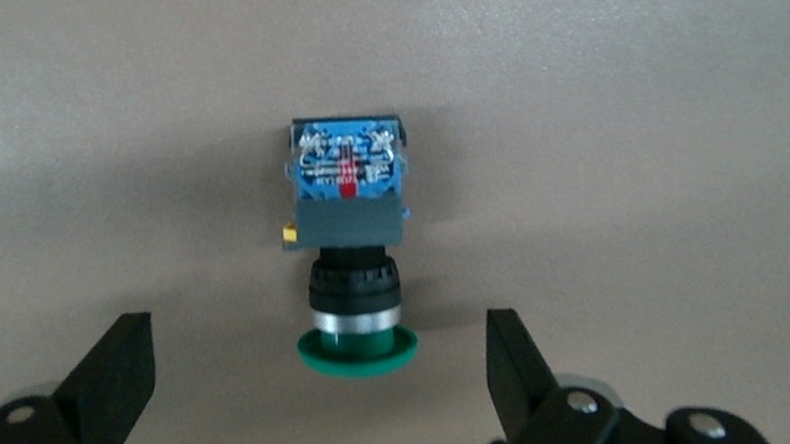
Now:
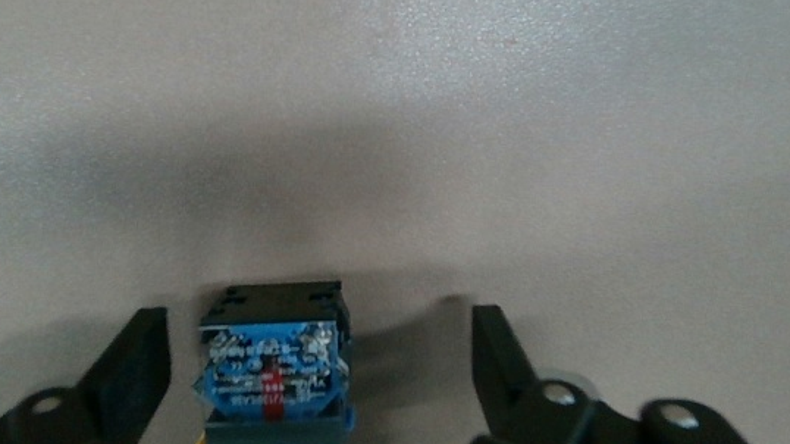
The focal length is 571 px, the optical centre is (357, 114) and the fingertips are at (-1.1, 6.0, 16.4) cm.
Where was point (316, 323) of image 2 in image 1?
[382, 123]
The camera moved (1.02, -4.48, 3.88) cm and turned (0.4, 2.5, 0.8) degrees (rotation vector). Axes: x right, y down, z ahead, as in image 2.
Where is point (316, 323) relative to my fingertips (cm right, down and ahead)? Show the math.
Match in image 1: (382, 123)
Lens distortion: small
With the camera's turn undone = (382, 123) rotated by (-0.4, -2.5, -0.8) degrees = (357, 127)
Shift in y = 127 - 323 = -196 px
Pixels from centre = 127 - 114 = 13 px
Depth = (focal length × move down - pixels from centre × move ahead) / shift = (571 × (-4.48) - 13 × 3.88) / (-196) = (-2558.08 - 50.44) / (-196) = -2608.52 / (-196) = 13.3 cm
Right of the camera = (x - centre x) × depth / focal length = (316 - 357) × 13.3 / 571 = -1.0 cm
Down from the camera = (y - centre y) × depth / focal length = (323 - 114) × 13.3 / 571 = 4.9 cm
From the fingertips = (right, down, depth) - fingertips = (-1.0, 4.9, 13.3) - (-1.1, 6.0, 16.4) = (0.1, -1.1, -3.1) cm
Between the fingers? maybe
